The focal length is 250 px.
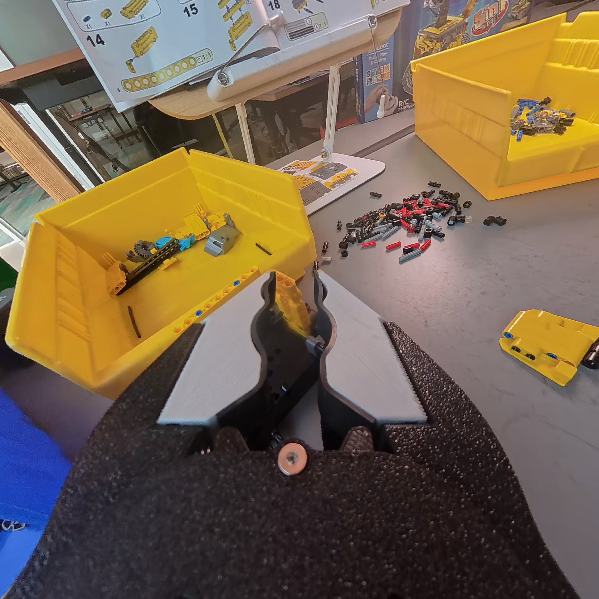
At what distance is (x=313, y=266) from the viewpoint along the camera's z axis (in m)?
0.28

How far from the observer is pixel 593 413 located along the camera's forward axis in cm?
14.0

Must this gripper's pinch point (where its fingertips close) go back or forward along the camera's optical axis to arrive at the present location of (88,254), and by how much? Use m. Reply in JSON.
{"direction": "forward", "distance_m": 0.209}

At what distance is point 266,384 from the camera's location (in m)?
0.07

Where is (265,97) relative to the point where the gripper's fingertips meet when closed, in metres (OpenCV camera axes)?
(-0.204, -1.182, 1.336)

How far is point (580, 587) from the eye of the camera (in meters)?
0.10

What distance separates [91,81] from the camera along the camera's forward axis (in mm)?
1136

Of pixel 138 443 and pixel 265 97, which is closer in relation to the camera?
pixel 138 443

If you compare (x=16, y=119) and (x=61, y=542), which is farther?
(x=16, y=119)

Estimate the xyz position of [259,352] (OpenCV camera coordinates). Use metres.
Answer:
(-0.013, 0.017, 0.083)

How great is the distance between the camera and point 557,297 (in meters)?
0.19

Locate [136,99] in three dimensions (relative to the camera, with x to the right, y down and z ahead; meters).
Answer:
(-0.155, -0.190, 0.239)

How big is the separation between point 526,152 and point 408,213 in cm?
11.1

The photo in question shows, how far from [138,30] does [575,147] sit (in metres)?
0.41

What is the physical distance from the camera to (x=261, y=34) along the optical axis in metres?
0.25

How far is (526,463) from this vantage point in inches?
5.23

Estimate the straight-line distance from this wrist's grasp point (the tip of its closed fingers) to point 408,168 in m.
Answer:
0.34

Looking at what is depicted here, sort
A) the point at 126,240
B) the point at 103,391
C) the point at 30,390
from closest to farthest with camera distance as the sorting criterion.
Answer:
the point at 103,391, the point at 30,390, the point at 126,240

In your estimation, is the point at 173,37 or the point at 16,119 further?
the point at 16,119

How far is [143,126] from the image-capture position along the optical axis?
1.89 meters

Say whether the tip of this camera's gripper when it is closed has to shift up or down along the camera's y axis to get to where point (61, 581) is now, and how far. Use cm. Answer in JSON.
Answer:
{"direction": "down", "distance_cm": 5.8}

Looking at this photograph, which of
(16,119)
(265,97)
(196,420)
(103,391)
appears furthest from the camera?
(16,119)

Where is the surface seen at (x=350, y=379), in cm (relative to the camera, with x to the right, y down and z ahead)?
(1.5, 2.4, 7.4)

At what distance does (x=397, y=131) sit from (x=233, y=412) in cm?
59.3

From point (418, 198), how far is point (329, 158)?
19.9 centimetres

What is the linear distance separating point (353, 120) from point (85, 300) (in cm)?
65.1

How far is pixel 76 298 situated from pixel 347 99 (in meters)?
0.67
